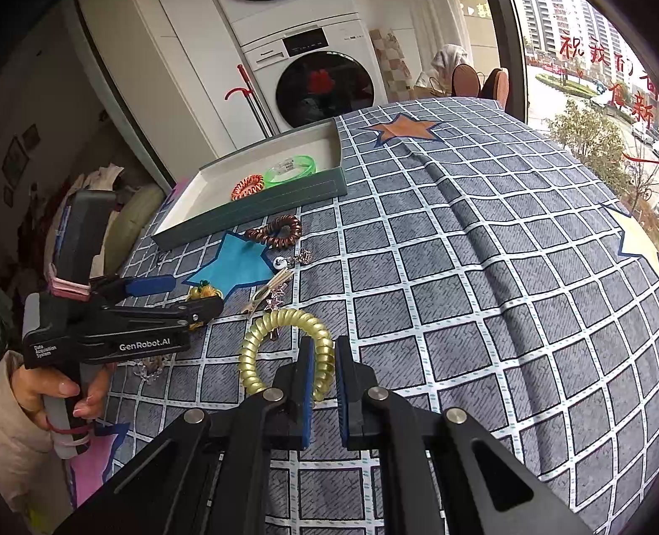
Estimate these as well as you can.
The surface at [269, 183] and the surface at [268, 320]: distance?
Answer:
9.2 inches
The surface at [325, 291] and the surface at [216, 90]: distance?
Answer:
53.5 inches
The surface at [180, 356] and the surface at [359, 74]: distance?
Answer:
53.6 inches
